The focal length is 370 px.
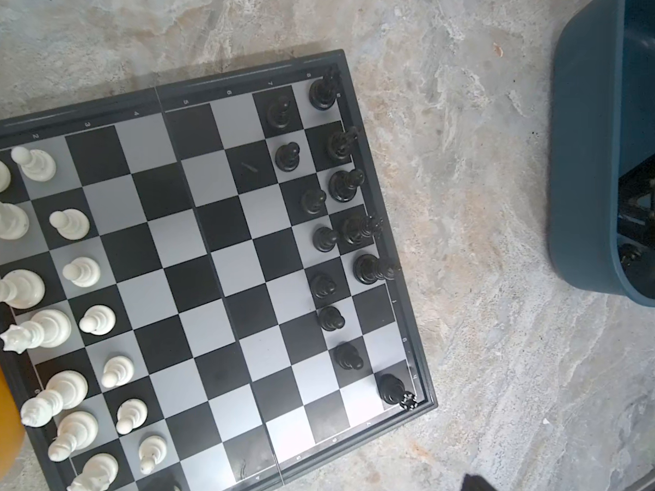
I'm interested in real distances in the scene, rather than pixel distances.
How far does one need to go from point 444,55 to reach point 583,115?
11.7 centimetres

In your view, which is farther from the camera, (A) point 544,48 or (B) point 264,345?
(A) point 544,48

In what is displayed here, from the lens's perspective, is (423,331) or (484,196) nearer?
(423,331)

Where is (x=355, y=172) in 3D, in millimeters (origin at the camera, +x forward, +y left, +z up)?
(254, -18, 44)

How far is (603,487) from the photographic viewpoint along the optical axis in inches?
13.35

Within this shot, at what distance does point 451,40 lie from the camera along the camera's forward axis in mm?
317

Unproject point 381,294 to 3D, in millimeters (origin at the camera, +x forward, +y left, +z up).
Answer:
(262, -38, -35)

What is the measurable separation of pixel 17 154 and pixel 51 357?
0.103m

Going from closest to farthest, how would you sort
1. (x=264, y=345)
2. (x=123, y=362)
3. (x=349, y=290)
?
(x=123, y=362) < (x=264, y=345) < (x=349, y=290)

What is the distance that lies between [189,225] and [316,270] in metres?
0.085

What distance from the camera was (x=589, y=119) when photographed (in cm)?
29.4

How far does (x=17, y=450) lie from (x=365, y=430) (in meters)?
0.210

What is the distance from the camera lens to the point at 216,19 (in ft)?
0.859

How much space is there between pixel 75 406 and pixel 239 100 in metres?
0.199

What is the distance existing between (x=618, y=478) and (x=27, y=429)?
1.627 ft

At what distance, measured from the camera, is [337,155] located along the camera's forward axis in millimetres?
254

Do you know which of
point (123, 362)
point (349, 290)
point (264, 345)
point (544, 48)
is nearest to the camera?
point (123, 362)

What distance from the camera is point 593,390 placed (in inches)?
13.43

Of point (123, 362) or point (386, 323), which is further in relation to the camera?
point (386, 323)

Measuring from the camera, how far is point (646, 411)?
360mm

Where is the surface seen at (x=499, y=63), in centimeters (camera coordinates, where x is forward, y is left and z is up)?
(32.9, -14.4, 14.0)

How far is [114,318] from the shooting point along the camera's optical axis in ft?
0.687

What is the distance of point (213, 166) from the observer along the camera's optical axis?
0.233m
